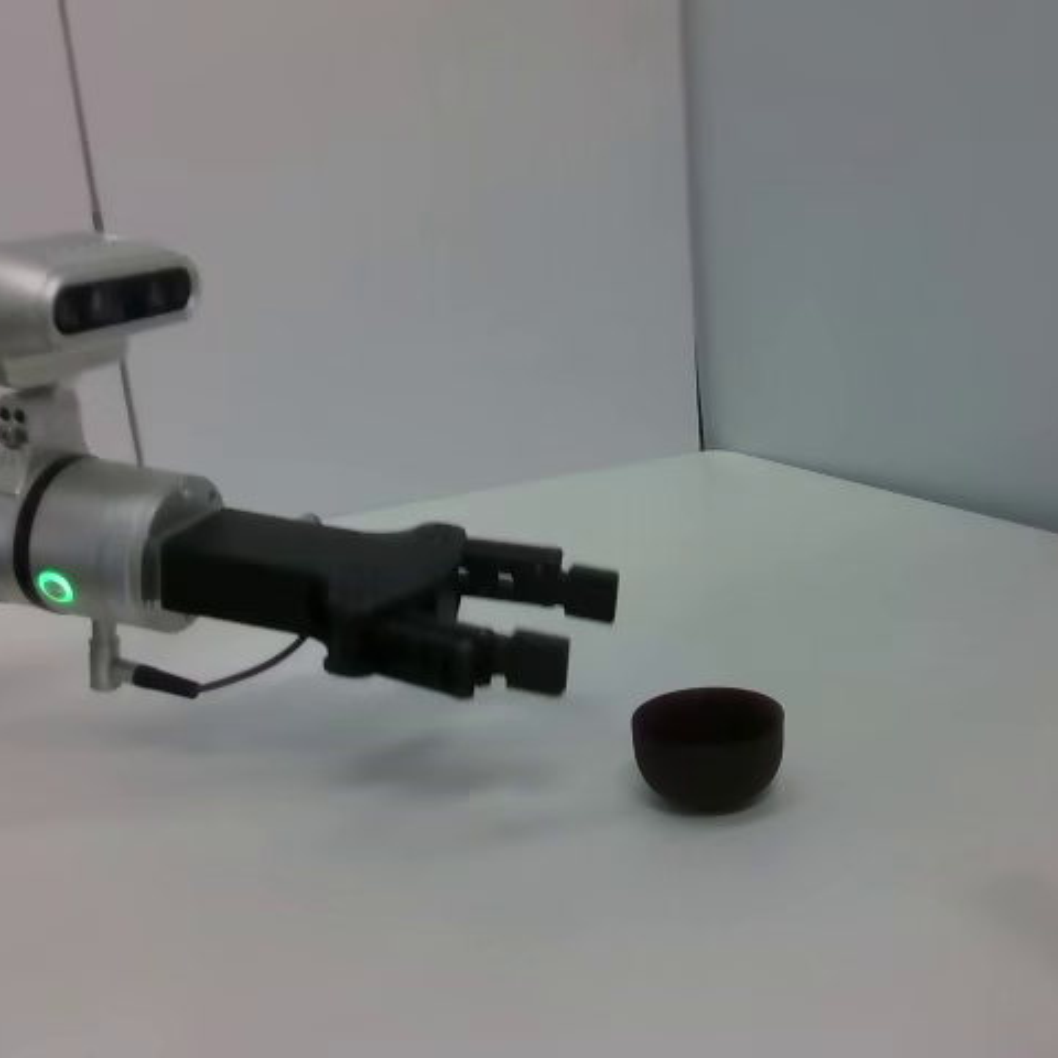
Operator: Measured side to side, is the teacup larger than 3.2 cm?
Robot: yes
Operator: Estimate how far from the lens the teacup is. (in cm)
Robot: 42.2 cm
